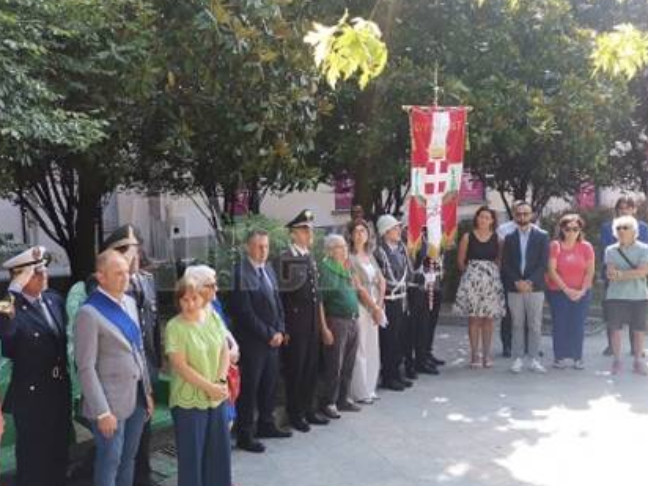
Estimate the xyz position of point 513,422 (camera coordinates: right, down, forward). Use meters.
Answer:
(1.55, 1.47, 7.29)

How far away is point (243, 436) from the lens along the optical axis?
260 inches

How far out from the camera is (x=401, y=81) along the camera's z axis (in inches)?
415

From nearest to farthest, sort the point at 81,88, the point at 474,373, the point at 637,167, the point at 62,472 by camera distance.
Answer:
the point at 62,472 → the point at 81,88 → the point at 474,373 → the point at 637,167

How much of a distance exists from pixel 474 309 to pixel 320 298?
2534mm

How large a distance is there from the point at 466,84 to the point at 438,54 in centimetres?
55

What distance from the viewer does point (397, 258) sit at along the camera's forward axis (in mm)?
8487

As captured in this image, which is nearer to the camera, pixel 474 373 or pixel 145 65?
pixel 145 65

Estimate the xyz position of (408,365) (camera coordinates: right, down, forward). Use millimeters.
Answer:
(855, 1251, 9002)

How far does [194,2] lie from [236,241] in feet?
6.94

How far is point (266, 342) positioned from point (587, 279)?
4.08 metres

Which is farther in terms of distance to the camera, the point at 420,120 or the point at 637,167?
the point at 637,167

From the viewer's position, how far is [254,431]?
6.76m

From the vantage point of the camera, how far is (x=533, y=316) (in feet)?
30.1

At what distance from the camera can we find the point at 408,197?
31.4 ft

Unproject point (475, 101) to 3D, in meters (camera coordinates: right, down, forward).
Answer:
(1.84, -1.72, 10.74)

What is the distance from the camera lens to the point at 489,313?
30.4ft

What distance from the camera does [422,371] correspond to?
9.25m

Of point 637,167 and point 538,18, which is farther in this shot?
point 637,167

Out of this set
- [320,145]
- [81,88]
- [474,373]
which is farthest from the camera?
[320,145]

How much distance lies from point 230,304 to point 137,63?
2.32 m

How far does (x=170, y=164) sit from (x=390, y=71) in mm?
2872

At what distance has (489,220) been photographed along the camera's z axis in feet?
30.6
